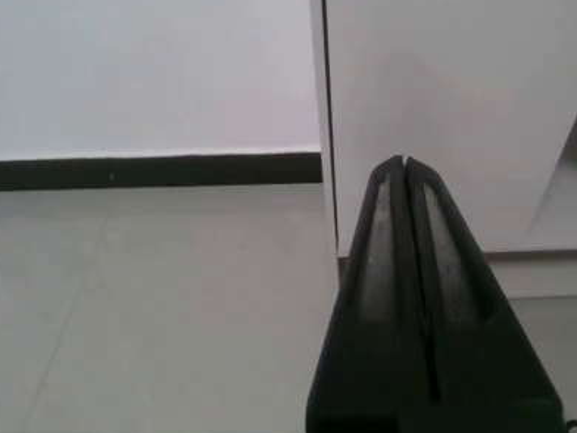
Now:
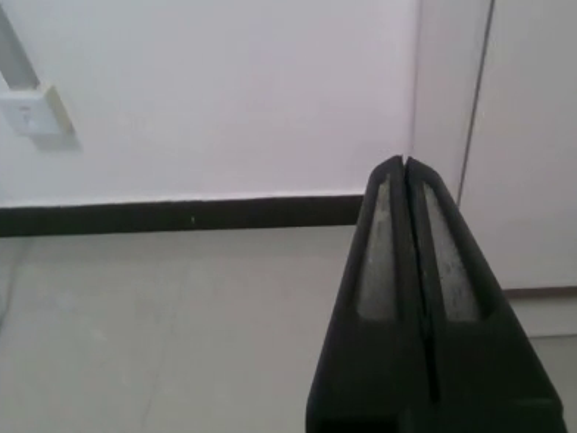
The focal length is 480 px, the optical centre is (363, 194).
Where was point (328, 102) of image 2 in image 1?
[231, 56]
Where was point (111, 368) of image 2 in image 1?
[13, 326]
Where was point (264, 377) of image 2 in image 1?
[165, 336]
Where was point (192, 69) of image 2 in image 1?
[80, 20]
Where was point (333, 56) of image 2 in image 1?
[229, 7]
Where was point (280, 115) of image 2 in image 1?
[182, 70]
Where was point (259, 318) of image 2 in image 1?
[167, 278]
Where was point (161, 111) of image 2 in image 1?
[55, 64]
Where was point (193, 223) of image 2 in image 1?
[108, 180]
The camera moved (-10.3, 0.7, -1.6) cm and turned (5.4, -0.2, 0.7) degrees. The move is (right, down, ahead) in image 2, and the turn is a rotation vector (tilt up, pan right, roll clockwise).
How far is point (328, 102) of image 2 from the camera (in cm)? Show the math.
Same point in image 1: (231, 56)
Lens distortion: small
Without the rotation = (231, 56) rotated by (-5.4, 0.2, -0.7) degrees = (234, 105)
Shift in x = 234 − 328 = -94 px
Pixels from centre = 234 − 363 = -129 px
Depth = (focal length × move right − pixels from centre × move ahead) / shift = (480 × (-10.3) − (-129) × (-1.6)) / (-94) = (-4944 − 206.4) / (-94) = -5150.4 / (-94) = 54.8 cm
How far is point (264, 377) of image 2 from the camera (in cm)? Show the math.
Same point in image 1: (165, 336)
Lens distortion: small
Without the rotation = (165, 336) rotated by (-5.4, 0.2, -0.7) degrees = (162, 389)
Shift in x = 162 − 264 = -102 px
Pixels from centre = 162 − 363 = -201 px
Depth = (focal length × move right − pixels from centre × move ahead) / shift = (480 × (-10.3) − (-201) × (-1.6)) / (-102) = (-4944 − 321.6) / (-102) = -5265.6 / (-102) = 51.6 cm
